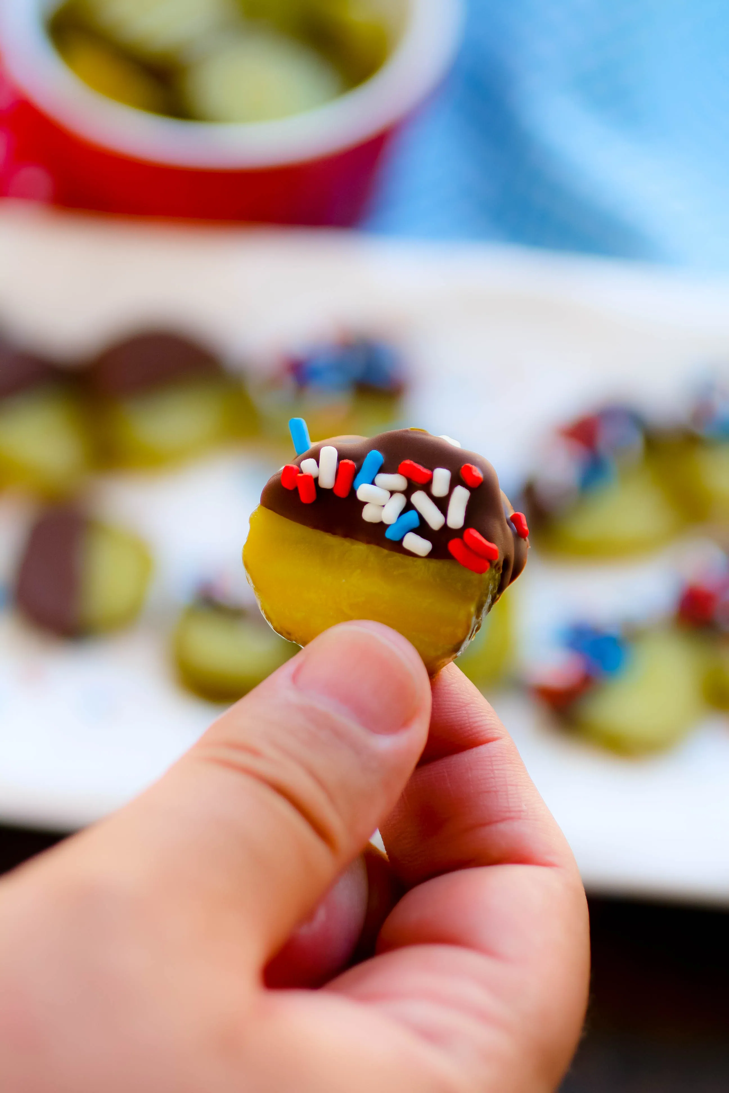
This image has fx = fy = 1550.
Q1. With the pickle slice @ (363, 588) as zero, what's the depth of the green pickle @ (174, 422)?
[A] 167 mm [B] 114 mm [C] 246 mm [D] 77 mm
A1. [A] 167 mm

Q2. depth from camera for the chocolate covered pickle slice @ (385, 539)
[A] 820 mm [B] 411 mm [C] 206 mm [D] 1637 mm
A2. [C] 206 mm

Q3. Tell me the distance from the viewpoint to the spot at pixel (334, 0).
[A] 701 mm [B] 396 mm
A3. [B] 396 mm

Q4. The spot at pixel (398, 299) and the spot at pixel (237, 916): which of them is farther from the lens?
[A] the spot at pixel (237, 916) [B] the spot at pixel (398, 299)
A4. [B] the spot at pixel (398, 299)

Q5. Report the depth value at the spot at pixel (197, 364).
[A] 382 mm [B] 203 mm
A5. [A] 382 mm

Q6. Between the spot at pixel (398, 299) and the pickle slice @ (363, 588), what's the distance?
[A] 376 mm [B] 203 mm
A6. [B] 203 mm

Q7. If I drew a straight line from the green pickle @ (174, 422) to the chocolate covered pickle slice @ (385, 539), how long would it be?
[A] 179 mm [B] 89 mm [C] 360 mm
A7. [A] 179 mm

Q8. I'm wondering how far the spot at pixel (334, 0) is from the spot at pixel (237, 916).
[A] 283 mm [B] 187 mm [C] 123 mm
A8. [A] 283 mm

